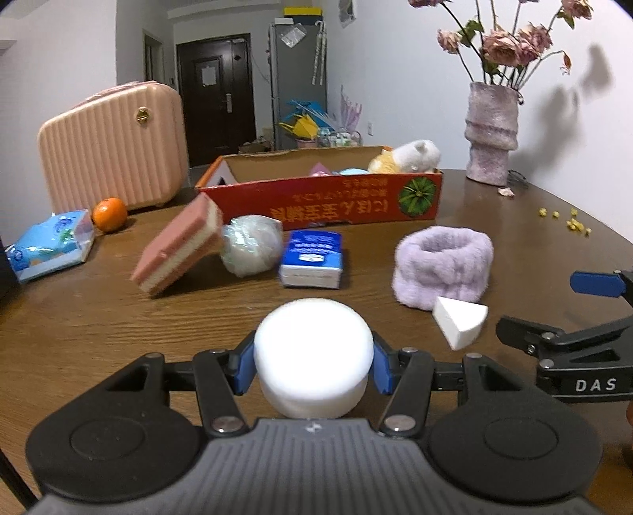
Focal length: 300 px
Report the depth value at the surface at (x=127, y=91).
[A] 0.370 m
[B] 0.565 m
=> A
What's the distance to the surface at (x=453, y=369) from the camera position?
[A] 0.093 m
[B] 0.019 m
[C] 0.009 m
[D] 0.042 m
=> A
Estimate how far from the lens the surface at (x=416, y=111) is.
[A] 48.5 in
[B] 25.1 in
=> A
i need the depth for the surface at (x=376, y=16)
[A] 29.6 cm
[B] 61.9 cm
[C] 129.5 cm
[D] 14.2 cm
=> C
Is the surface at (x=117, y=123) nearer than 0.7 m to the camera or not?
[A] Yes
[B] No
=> A
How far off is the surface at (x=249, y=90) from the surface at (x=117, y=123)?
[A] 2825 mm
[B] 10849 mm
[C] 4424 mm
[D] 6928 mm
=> C
